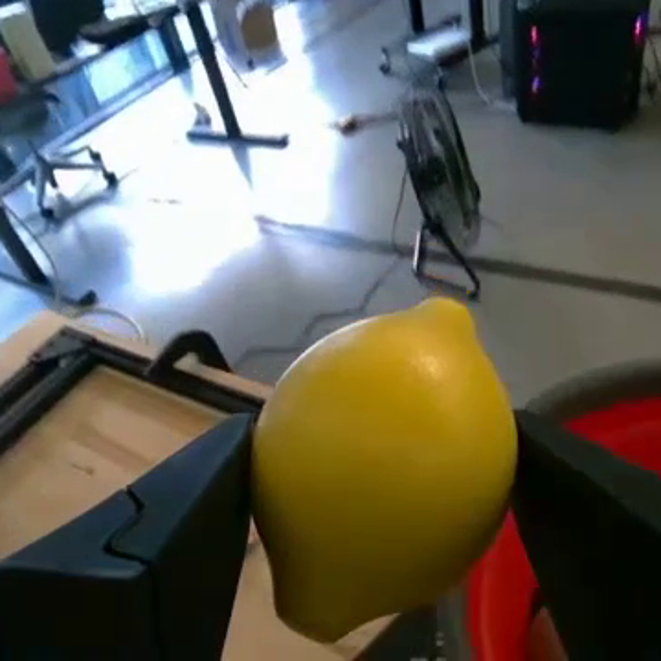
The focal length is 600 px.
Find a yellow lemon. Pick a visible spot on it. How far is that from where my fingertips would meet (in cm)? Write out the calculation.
Where the fingertips would meet: pixel (389, 432), depth: about 10.9 cm
Yellow lemon: pixel (386, 421), depth: about 8.4 cm
Ahead = object depth - fingertip depth = 8.4 - 10.9 = -2.5 cm
Right of the fingertips: about -0.3 cm
Down from the fingertips: about -0.6 cm
Total distance = sqrt(ahead^2 + right^2 + down^2) = sqrt((-2.5)^2 + (-0.3)^2 + (-0.6)^2) = 2.6 cm
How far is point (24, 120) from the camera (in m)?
2.993
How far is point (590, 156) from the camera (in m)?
2.561
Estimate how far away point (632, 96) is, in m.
2.683
